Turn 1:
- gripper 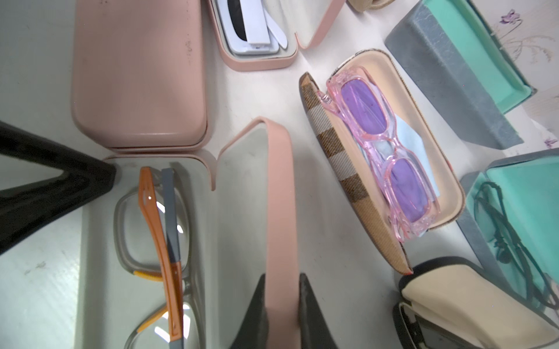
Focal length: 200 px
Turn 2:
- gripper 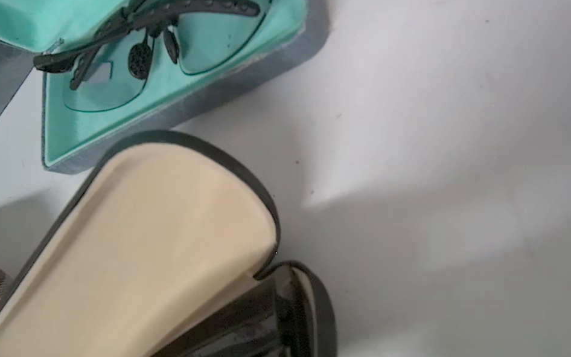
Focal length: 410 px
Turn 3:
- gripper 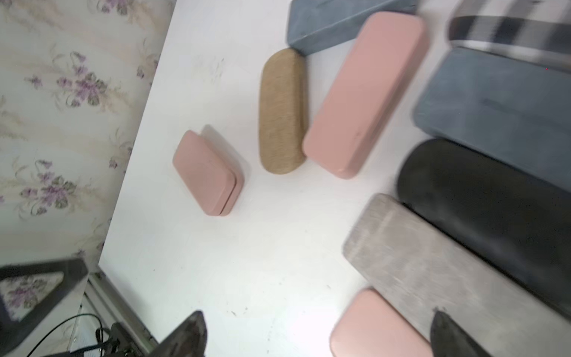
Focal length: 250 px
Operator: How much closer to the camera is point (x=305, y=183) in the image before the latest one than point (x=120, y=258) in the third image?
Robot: 17.3 inches.
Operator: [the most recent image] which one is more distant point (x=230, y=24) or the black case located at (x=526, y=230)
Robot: Point (x=230, y=24).
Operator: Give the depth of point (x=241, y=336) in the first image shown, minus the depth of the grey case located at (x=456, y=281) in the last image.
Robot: -4.1 inches.
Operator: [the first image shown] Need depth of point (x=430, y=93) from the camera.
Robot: ~9.1 inches.
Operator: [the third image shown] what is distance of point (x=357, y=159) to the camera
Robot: ~9.9 inches.
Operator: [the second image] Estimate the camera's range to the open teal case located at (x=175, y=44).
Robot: ~6.8 inches.
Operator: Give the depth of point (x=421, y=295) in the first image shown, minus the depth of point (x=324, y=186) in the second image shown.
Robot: 1.0 inches.
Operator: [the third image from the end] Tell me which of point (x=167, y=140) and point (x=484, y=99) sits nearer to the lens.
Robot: Point (x=167, y=140).
